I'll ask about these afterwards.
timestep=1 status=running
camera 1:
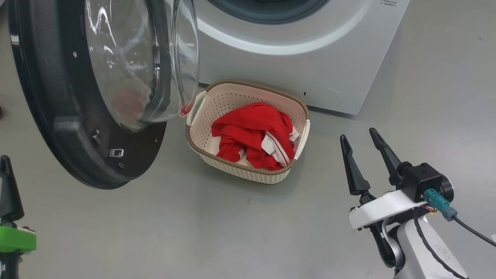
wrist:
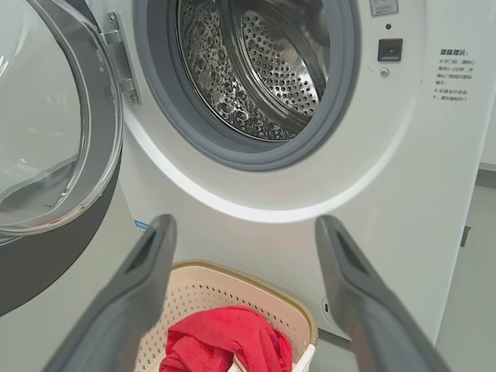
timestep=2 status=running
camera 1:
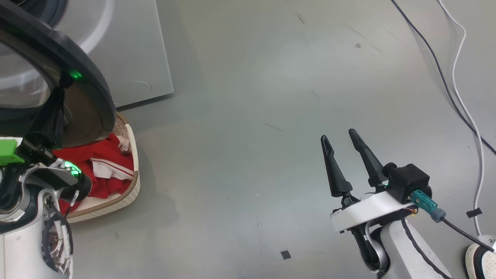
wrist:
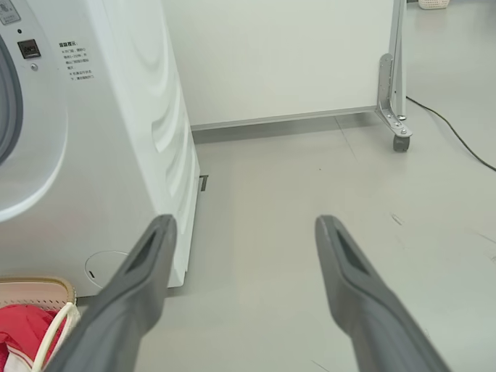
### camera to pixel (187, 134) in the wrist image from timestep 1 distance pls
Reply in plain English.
The depth at pixel (187, 134) in the wrist image from timestep 1 is 546 millimetres.

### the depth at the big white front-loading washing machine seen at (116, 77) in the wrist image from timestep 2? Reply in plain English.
The depth at the big white front-loading washing machine seen at (116, 77) in the wrist image from timestep 2 is 435 millimetres.

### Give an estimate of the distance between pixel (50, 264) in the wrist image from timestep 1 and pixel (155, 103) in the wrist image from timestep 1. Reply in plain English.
The 3D distance between pixel (50, 264) in the wrist image from timestep 1 and pixel (155, 103) in the wrist image from timestep 1 comes to 274 millimetres.

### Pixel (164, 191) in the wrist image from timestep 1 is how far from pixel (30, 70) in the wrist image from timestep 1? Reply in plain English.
Measured point to point, pixel (30, 70) in the wrist image from timestep 1 and pixel (164, 191) in the wrist image from timestep 1 are 303 millimetres apart.

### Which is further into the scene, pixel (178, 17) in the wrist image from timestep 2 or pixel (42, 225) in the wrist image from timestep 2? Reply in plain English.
Between pixel (178, 17) in the wrist image from timestep 2 and pixel (42, 225) in the wrist image from timestep 2, the one lying at greater depth is pixel (178, 17) in the wrist image from timestep 2.

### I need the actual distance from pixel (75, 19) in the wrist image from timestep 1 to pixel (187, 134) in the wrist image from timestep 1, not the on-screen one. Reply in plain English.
The straight-line distance between pixel (75, 19) in the wrist image from timestep 1 and pixel (187, 134) in the wrist image from timestep 1 is 213 millimetres.

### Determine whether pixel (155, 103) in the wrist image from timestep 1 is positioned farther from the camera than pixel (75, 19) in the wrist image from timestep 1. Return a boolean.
true

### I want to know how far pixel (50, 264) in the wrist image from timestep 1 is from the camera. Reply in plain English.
The camera is separated from pixel (50, 264) in the wrist image from timestep 1 by 414 millimetres.

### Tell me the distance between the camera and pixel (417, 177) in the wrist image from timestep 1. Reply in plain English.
From the lens, pixel (417, 177) in the wrist image from timestep 1 is about 377 millimetres away.

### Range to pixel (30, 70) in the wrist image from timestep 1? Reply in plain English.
Measured from the camera, pixel (30, 70) in the wrist image from timestep 1 is 364 millimetres away.

